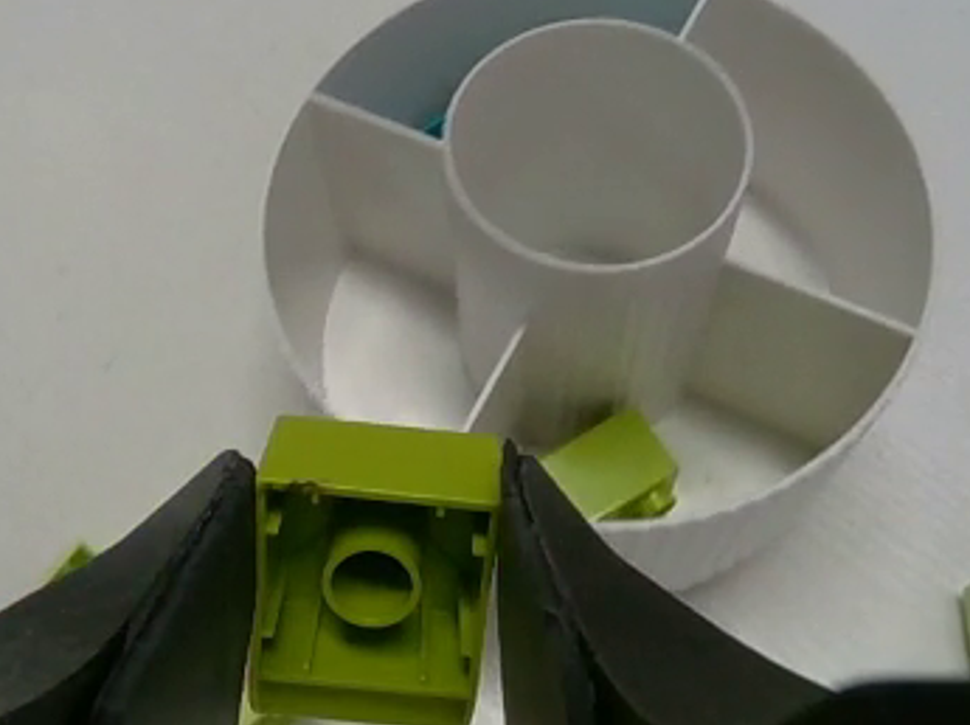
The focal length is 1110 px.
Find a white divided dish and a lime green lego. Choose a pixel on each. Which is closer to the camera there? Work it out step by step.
White divided dish: pixel (664, 214), depth ~ 27.4 cm
Lime green lego: pixel (378, 518), depth ~ 14.5 cm
Depths: 14.5 < 27.4
Answer: lime green lego
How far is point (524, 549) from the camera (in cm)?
11.1
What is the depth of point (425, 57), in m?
0.283
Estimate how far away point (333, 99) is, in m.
0.259
